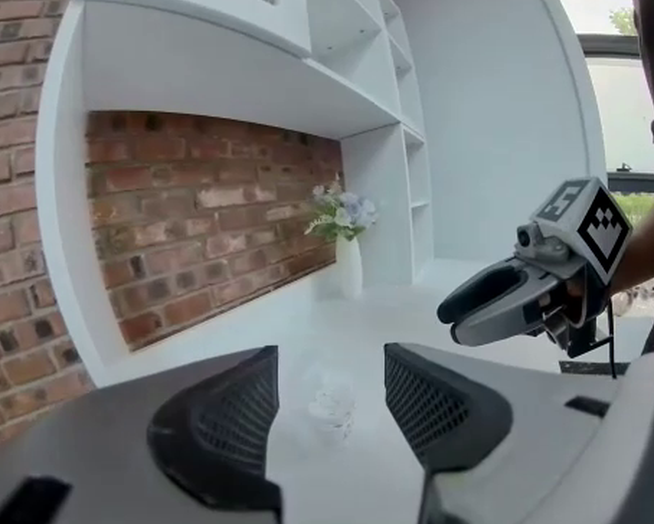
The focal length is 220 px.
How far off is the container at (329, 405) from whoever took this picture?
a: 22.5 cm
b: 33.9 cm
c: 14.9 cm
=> a
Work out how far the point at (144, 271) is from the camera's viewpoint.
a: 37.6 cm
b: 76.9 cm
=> a
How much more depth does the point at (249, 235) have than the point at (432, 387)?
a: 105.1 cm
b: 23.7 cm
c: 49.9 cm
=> c
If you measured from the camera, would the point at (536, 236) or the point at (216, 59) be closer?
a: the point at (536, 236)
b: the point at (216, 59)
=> a
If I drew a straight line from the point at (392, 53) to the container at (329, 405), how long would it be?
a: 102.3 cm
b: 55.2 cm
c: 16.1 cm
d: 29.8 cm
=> a
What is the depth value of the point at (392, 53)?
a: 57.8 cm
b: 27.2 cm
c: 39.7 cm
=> a
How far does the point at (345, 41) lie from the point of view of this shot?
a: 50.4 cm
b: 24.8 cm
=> a
